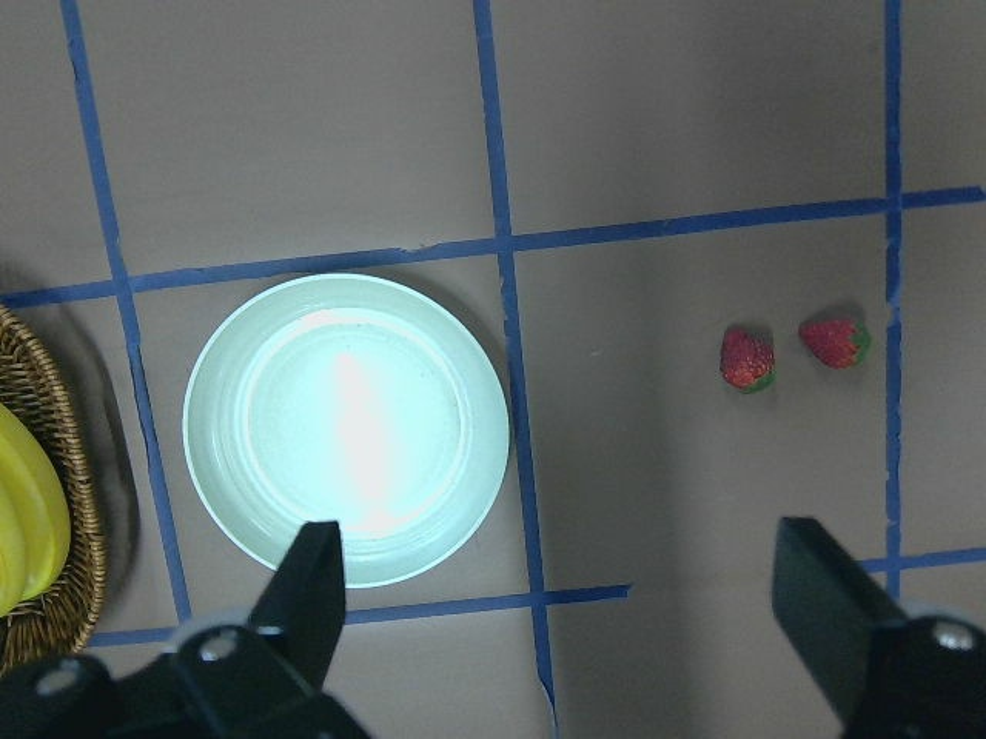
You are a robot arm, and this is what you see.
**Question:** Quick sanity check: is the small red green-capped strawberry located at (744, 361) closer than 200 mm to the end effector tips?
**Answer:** no

